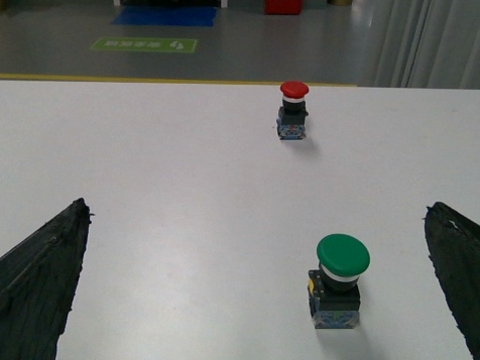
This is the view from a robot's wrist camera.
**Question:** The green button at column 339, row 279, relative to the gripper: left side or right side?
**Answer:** right

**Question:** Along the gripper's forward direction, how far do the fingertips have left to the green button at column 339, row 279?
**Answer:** roughly 0.115 m

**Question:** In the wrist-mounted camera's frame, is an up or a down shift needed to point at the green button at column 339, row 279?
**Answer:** down

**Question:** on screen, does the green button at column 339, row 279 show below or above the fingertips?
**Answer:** below

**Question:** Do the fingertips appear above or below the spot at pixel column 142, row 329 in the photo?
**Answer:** above

